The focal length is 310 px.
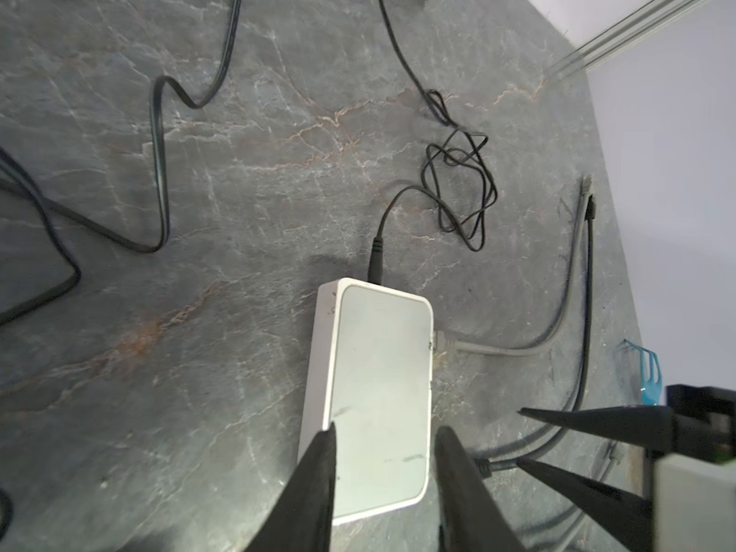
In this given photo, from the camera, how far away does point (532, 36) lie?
1.376ft

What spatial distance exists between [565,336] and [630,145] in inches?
18.44

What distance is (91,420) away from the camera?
4.52 inches

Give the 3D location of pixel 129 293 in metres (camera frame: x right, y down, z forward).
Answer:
(-0.094, 0.006, 0.126)

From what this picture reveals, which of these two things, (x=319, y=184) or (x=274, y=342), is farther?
(x=319, y=184)

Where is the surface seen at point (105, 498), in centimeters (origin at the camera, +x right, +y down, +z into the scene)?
(-9.3, 7.3, 11.4)

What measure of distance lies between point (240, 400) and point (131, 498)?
0.045 metres

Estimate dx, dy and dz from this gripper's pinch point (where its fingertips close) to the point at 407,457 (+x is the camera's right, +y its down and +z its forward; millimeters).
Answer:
(19, 41, 72)

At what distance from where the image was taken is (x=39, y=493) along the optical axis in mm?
106

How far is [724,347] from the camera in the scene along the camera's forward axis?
0.506 m

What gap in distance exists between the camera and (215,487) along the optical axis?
13.3 centimetres

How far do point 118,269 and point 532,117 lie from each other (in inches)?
17.23

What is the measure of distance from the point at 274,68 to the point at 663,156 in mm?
696

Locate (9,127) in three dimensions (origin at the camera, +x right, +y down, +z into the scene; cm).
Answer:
(-12.5, -4.9, 11.3)

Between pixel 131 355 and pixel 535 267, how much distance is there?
0.341m

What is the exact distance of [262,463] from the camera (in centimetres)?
14.5

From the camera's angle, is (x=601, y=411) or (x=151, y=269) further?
(x=601, y=411)

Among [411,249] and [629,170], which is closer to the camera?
[411,249]

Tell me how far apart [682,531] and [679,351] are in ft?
2.126

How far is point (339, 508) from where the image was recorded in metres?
0.141

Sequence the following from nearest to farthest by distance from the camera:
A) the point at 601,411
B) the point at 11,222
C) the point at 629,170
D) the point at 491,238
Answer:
the point at 11,222, the point at 601,411, the point at 491,238, the point at 629,170

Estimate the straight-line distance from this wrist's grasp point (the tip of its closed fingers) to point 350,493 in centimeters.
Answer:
6.7

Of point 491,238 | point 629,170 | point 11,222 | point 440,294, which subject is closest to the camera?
point 11,222

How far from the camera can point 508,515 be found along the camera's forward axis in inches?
9.56

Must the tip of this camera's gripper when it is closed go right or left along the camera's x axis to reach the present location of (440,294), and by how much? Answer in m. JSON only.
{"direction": "right", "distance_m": 0.053}

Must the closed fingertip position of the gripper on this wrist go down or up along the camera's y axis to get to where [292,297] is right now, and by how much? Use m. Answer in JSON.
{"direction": "up", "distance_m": 0.039}

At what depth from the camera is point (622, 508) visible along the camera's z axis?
15.8cm
